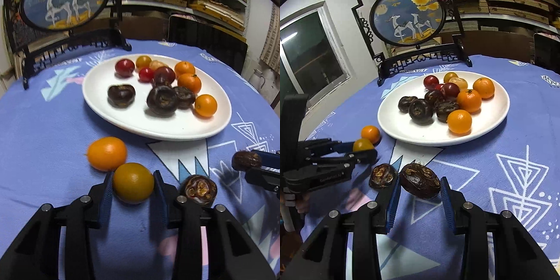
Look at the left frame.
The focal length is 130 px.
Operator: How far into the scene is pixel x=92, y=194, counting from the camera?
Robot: 8.4 centimetres.
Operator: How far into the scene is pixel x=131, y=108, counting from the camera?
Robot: 18.8 centimetres.
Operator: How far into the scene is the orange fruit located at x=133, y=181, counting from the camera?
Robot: 9.4 centimetres.
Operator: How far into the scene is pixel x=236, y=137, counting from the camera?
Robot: 18.1 centimetres.
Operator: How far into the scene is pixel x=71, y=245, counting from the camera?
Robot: 3.9 centimetres.
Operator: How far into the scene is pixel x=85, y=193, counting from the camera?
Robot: 11.8 centimetres.
